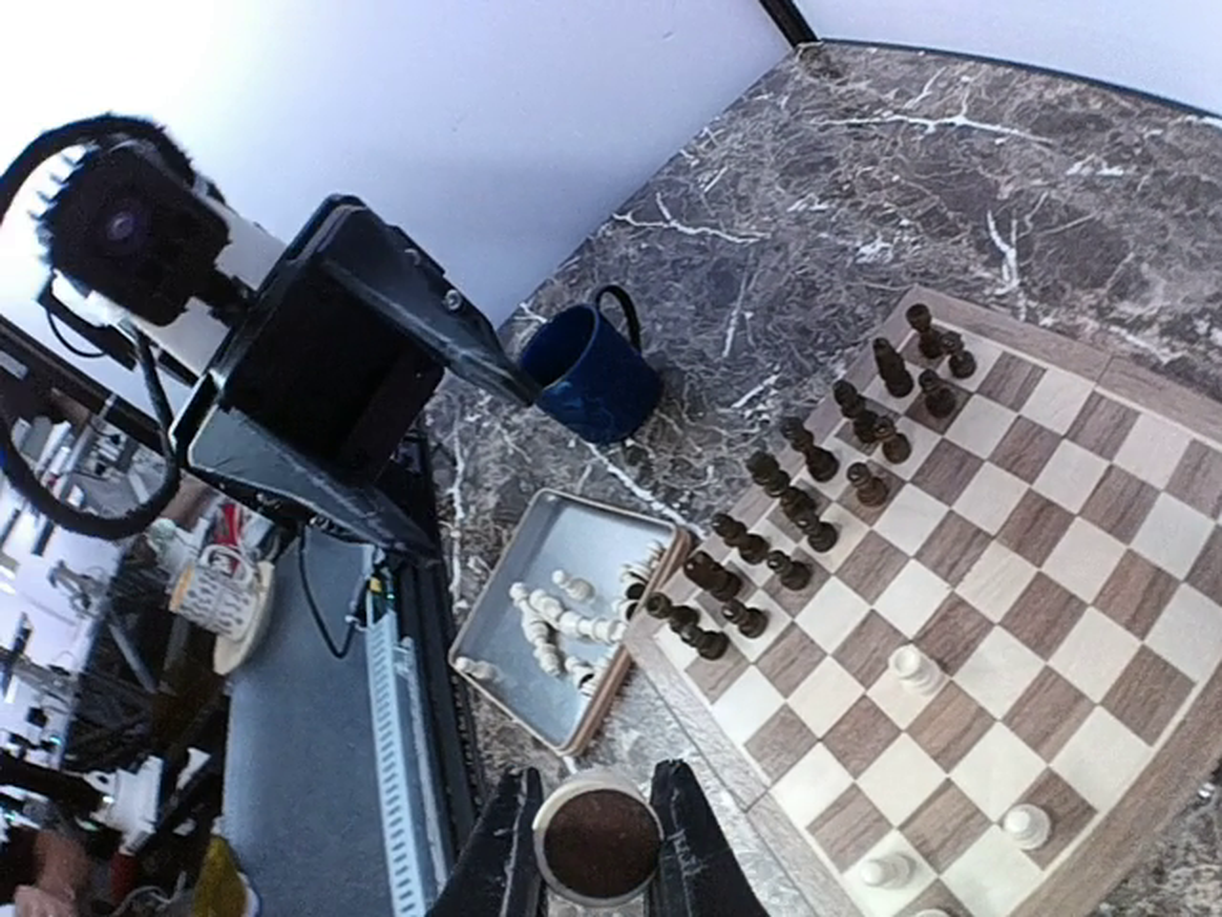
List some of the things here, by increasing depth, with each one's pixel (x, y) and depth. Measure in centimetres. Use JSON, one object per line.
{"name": "white chess piece", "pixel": [1030, 828], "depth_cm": 16.1}
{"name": "white chess piece", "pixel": [888, 870], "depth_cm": 21.3}
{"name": "wooden chessboard", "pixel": [999, 681], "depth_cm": 22.6}
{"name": "white chess piece", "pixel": [919, 673], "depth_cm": 23.9}
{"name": "dark brown chess piece", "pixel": [938, 398], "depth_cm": 30.7}
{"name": "dark brown chess piece", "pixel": [961, 362], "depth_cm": 30.8}
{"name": "dark brown chess piece", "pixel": [871, 490], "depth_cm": 31.1}
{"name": "dark brown chess piece", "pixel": [896, 447], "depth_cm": 31.3}
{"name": "dark brown chess piece", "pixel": [919, 316], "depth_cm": 31.8}
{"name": "dark brown chess piece", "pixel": [762, 467], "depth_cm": 31.8}
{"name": "dark brown chess piece", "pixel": [751, 621], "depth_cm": 32.0}
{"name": "dark brown chess piece", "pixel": [793, 575], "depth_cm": 32.1}
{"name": "dark brown chess piece", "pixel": [850, 402], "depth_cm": 32.2}
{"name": "dark brown chess piece", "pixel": [892, 369], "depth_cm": 32.5}
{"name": "dark brown chess piece", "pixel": [699, 568], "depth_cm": 33.3}
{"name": "dark brown chess piece", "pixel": [821, 465], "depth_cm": 34.1}
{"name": "dark brown chess piece", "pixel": [753, 549], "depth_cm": 34.4}
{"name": "white chess piece", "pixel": [577, 589], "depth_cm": 45.8}
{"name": "dark blue mug", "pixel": [596, 383], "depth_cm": 48.4}
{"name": "gray tray", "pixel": [592, 541], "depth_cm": 48.9}

